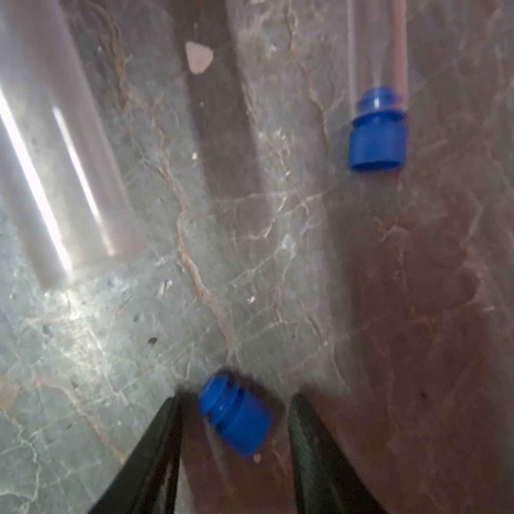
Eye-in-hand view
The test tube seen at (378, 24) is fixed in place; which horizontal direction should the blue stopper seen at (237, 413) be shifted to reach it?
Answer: right
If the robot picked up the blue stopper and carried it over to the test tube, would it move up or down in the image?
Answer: up
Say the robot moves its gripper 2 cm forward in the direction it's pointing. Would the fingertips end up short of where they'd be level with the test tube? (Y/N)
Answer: Y
